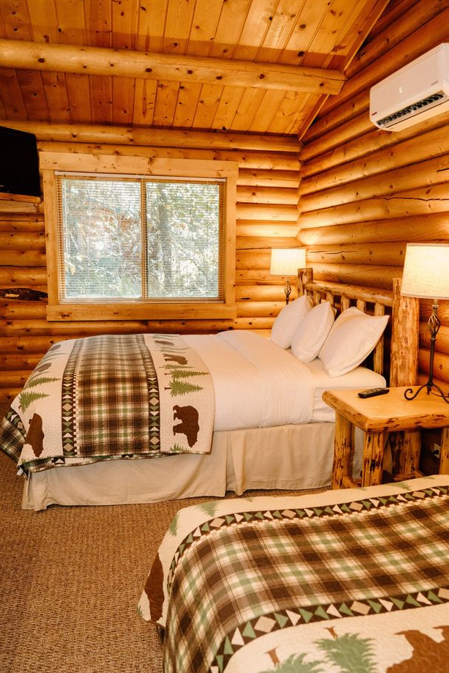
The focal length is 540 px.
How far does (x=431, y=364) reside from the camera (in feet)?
9.24

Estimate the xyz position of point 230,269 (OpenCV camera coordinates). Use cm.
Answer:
(6, -70, 556)

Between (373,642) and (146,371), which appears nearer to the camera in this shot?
(373,642)

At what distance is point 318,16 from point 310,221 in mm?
1885

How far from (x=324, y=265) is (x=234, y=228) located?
1.10 meters

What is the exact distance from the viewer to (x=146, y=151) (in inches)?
207

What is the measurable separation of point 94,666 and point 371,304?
2.94 metres

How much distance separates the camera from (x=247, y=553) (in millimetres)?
1512

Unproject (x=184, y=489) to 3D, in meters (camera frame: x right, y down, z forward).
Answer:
(-0.25, 0.94, 3.29)

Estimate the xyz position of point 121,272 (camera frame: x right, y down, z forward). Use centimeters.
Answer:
(-104, -64, 543)

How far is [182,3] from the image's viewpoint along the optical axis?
145 inches

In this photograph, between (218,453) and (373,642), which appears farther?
(218,453)

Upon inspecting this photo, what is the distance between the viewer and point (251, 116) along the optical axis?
5.18 metres

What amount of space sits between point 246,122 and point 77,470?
148 inches

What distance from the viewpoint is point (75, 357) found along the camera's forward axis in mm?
3522

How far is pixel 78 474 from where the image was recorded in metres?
3.17

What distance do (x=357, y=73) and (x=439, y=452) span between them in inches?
117

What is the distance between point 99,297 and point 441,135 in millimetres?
3526

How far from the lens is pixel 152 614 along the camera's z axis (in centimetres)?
179

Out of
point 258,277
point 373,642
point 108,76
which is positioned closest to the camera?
point 373,642

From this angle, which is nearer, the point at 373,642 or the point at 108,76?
the point at 373,642

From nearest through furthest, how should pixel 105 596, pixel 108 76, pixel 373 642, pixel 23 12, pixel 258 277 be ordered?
pixel 373 642, pixel 105 596, pixel 23 12, pixel 108 76, pixel 258 277

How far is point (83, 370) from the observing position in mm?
3246
